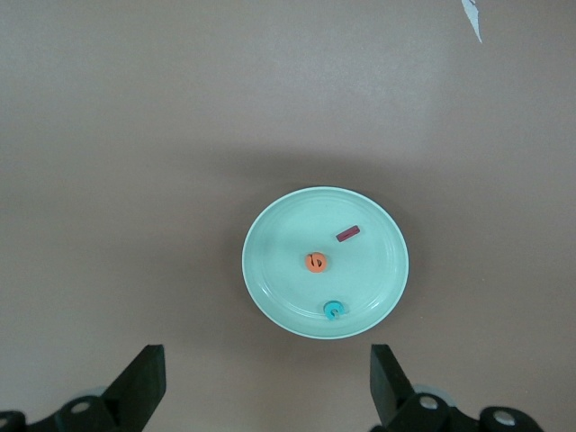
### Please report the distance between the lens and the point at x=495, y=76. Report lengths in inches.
It's 14.2 inches away.

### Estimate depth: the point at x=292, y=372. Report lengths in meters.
It's about 0.495 meters away.

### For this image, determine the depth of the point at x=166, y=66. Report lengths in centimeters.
It's about 39.2 centimeters away.

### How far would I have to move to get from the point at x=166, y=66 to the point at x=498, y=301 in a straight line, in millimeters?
Around 486 millimeters.

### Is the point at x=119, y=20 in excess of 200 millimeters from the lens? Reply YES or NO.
YES

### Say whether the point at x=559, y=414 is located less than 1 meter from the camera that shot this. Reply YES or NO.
YES

